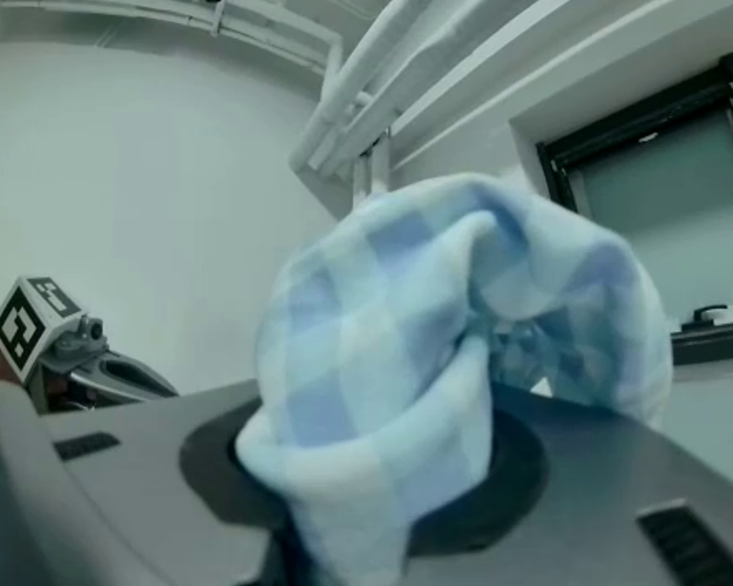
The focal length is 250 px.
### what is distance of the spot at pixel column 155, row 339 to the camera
about 0.954 meters

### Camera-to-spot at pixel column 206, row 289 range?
about 1.101 meters

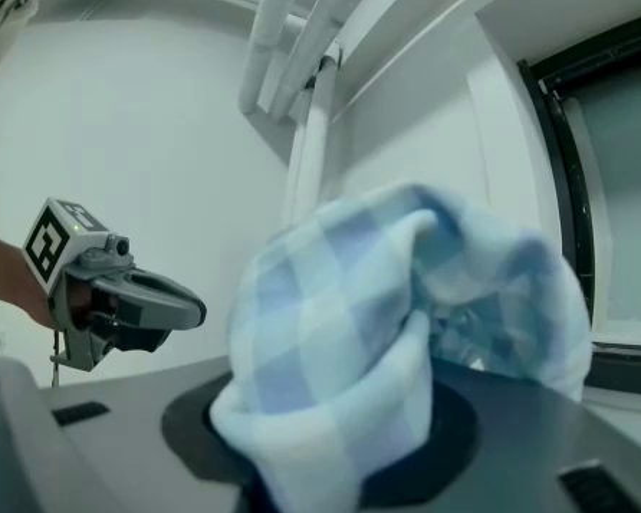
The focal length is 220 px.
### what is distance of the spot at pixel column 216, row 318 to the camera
about 1.039 meters

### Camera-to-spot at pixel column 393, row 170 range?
about 0.648 meters

